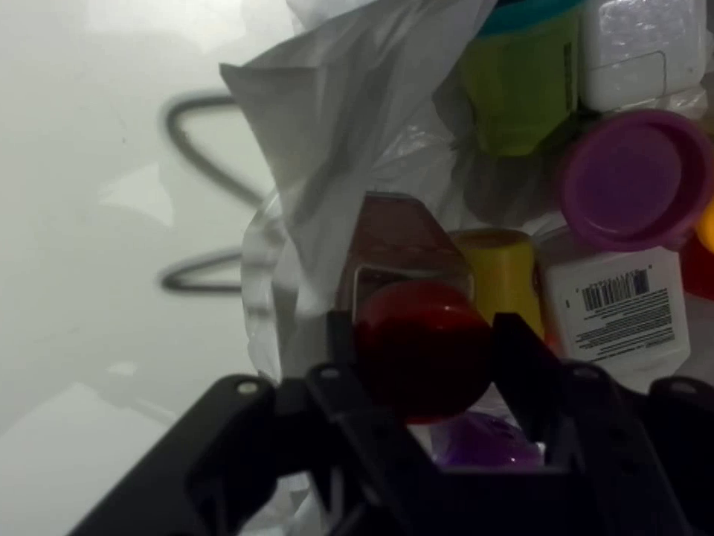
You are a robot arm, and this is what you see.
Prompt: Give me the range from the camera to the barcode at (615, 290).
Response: Depth: 0.238 m.

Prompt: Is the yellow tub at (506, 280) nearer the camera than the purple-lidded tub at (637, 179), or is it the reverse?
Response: the purple-lidded tub

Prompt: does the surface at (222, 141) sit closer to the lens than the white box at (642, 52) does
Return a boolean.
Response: False

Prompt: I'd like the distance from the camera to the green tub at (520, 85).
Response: It's roughly 0.195 m from the lens.

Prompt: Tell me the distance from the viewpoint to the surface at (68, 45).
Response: Its depth is about 0.218 m.

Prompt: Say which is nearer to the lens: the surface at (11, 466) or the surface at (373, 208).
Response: The surface at (373, 208) is the nearer one.

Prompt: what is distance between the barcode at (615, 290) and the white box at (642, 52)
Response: Just about 0.094 m.

